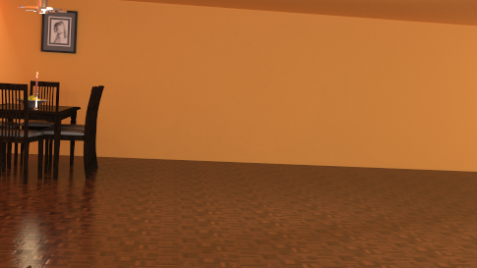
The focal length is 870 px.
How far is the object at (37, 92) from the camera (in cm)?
805.5
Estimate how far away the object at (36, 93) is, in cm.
753.9
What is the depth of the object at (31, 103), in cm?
778.7
